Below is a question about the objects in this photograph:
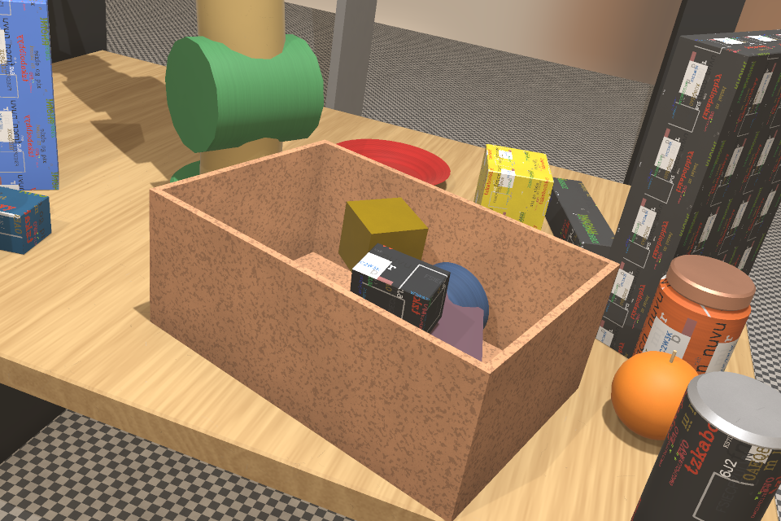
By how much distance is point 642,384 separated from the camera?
0.56 m

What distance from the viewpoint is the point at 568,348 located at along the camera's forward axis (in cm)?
54.4

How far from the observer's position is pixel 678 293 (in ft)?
1.93

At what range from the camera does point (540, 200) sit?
710 millimetres

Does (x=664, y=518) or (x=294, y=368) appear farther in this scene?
(x=294, y=368)

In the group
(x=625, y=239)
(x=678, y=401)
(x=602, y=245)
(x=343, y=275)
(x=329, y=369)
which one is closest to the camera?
(x=329, y=369)

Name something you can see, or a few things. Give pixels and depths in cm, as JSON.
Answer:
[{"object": "jar", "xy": [698, 313], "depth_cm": 57.7}, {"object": "box", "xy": [700, 172], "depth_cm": 58.9}]

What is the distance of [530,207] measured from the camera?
28.10 inches

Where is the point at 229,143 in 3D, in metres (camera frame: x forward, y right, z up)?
(0.725, -0.156, 0.113)

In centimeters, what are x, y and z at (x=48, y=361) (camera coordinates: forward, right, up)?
(55.7, -25.4, -7.5)

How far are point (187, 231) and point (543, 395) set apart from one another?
0.29 metres

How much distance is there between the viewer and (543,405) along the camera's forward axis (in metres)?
0.55

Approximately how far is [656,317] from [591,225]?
0.24 m

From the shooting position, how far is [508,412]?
0.48 m

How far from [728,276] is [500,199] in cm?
21.3

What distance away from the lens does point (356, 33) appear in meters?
2.85

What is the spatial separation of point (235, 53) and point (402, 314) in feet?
1.07

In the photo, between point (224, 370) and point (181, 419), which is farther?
point (224, 370)
